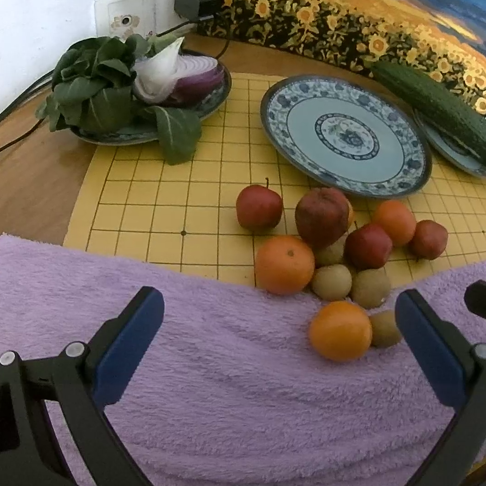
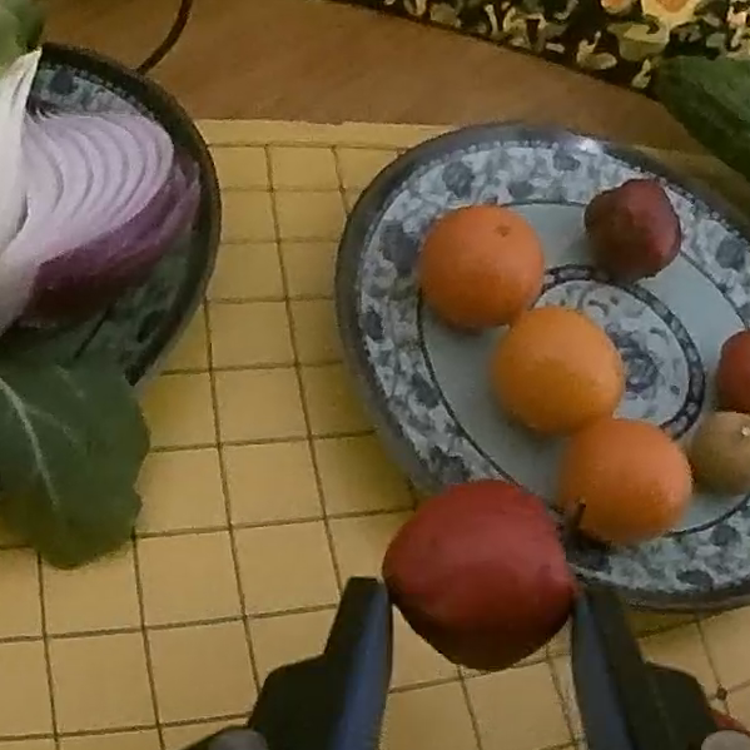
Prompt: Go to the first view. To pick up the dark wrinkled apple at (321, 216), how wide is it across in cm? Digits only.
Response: 3.3

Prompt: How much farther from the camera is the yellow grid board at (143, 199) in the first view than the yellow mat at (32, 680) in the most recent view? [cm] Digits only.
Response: 4.9

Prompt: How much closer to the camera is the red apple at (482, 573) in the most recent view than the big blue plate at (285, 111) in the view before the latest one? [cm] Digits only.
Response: 14.6

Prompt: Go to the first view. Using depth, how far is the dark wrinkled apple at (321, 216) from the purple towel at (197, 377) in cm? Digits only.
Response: 11.0

